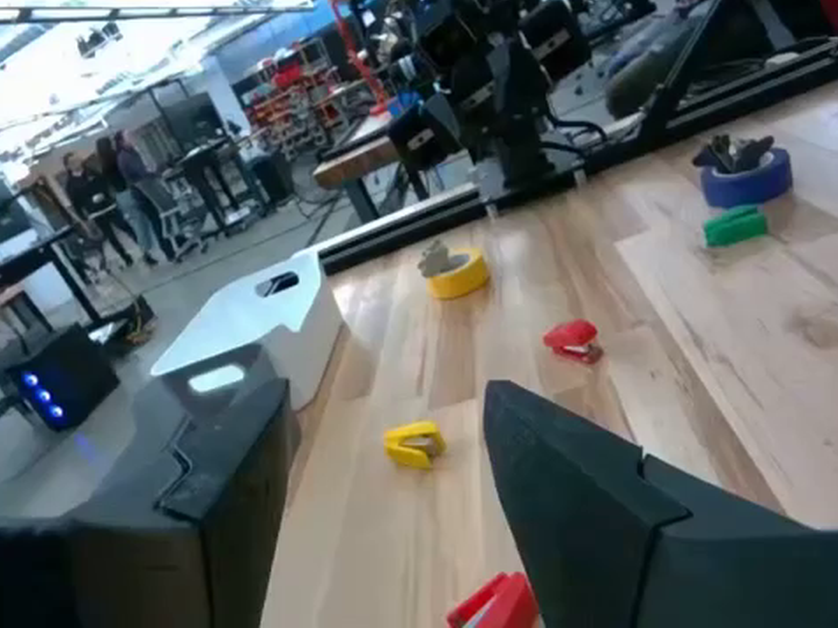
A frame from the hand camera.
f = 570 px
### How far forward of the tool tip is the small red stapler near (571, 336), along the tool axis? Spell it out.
twenty-eight centimetres

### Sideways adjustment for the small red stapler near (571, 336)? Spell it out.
fifteen centimetres to the right

